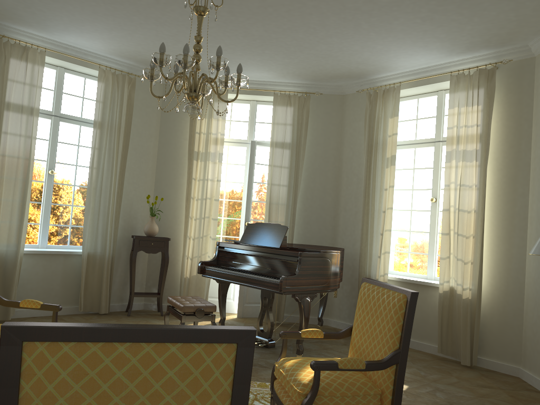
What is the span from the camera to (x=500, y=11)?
4.45m

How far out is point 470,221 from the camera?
534 centimetres

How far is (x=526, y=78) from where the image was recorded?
522 centimetres

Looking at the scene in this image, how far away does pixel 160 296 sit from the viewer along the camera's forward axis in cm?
674

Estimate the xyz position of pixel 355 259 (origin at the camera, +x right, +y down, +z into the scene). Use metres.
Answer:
(1.22, 0.81, 6.71)

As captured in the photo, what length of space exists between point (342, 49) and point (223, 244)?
9.16 feet

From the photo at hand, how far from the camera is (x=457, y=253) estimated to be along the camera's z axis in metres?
5.44

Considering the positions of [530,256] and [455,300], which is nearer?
[530,256]

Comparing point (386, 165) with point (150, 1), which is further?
point (386, 165)

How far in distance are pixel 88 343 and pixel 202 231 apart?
5751mm

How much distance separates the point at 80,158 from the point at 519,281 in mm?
5896

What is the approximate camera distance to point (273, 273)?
508 cm

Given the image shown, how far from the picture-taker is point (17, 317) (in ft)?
19.4

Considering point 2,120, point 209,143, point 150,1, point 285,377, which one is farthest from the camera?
point 209,143

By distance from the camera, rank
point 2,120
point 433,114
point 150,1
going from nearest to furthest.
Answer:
point 150,1
point 2,120
point 433,114

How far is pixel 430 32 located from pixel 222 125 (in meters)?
3.22

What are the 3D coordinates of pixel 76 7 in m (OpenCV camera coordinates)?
(-2.09, -2.11, 5.06)

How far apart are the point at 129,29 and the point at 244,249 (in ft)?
9.69

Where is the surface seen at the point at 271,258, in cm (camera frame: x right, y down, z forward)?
(2, 62, 517)

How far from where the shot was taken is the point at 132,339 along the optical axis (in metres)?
1.26

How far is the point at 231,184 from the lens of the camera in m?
7.47

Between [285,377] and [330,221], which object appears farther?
[330,221]

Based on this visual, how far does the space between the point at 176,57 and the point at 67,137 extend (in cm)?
436
